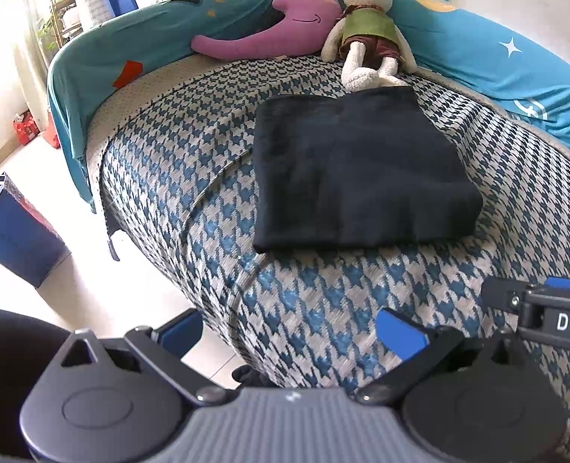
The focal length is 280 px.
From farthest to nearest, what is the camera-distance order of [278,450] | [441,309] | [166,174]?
[166,174]
[441,309]
[278,450]

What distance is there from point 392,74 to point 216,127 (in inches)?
11.27

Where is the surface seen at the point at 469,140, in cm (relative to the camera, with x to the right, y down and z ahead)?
(24.6, -12.6, 29.8)

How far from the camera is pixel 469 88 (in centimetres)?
39.5

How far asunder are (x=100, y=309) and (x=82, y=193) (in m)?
0.316

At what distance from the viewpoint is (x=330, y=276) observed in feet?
0.647

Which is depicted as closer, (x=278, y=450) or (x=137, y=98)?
(x=278, y=450)

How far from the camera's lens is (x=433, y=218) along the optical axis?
19.5 cm

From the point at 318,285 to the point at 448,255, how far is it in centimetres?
11.1

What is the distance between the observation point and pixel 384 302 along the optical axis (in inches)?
7.09

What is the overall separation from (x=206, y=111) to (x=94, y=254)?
25.13 inches

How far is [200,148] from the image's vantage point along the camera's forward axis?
0.934 ft

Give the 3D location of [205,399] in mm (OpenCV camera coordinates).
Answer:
(-19, 39, 55)

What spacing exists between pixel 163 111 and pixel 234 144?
15.4 centimetres

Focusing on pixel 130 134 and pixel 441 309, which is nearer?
pixel 441 309

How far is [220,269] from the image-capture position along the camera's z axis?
223 mm

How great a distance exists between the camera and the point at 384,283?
18.7 centimetres

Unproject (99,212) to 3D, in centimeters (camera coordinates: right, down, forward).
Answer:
(-32.3, -3.7, 40.6)

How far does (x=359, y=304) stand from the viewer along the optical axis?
0.183 meters

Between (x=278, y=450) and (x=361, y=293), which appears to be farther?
(x=361, y=293)

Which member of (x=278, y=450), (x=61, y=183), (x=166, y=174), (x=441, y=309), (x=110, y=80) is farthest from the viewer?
(x=61, y=183)

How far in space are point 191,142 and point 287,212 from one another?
0.165 meters

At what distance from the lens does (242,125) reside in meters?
0.312
